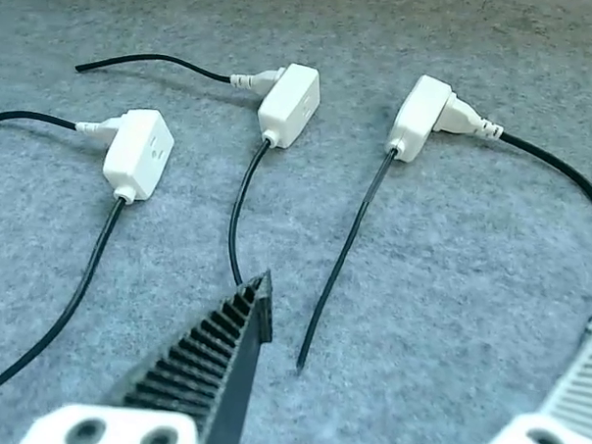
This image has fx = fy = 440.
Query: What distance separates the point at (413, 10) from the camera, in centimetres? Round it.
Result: Estimated at 36 centimetres.
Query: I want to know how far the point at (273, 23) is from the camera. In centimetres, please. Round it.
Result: Approximately 36 centimetres.
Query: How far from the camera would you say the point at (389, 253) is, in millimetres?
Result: 232 millimetres or so.
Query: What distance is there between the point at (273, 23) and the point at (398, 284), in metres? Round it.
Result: Around 0.24 metres, point to point.
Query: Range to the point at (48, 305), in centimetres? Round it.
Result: Estimated at 22 centimetres.
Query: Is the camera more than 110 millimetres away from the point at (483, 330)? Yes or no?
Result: Yes
